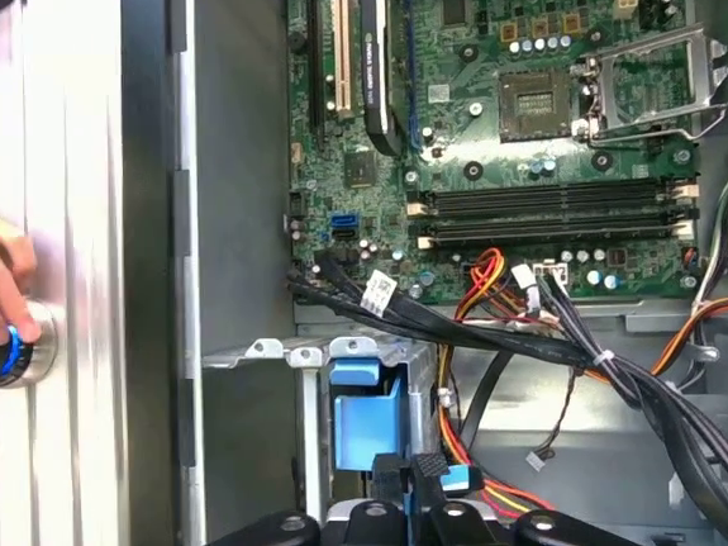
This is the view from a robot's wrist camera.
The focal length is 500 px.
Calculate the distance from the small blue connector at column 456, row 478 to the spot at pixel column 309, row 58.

0.28 m

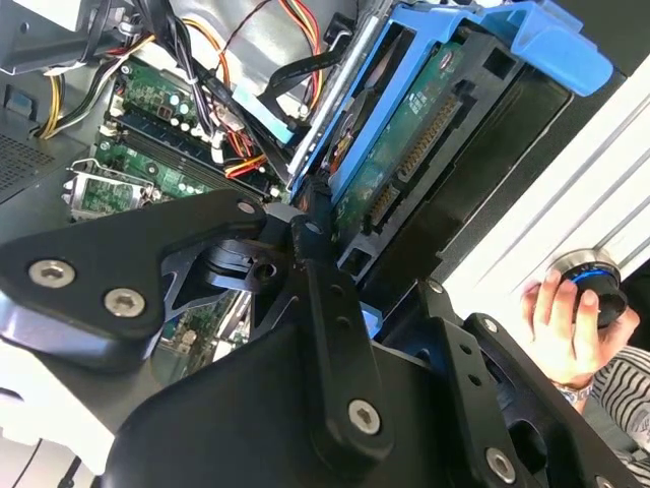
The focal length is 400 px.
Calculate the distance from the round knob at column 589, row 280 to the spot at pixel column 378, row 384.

0.41 m

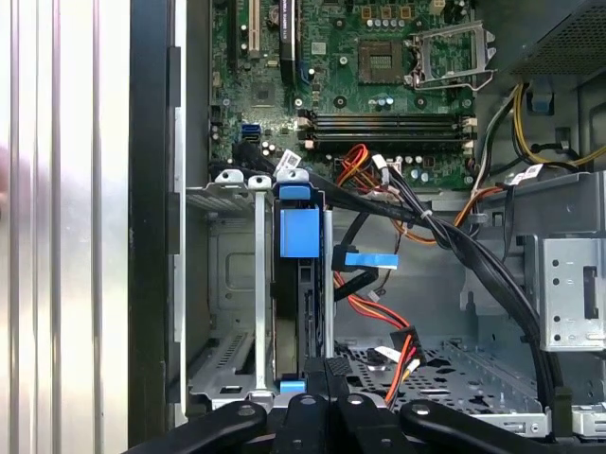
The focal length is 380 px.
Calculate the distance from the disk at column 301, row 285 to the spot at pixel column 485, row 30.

0.29 m

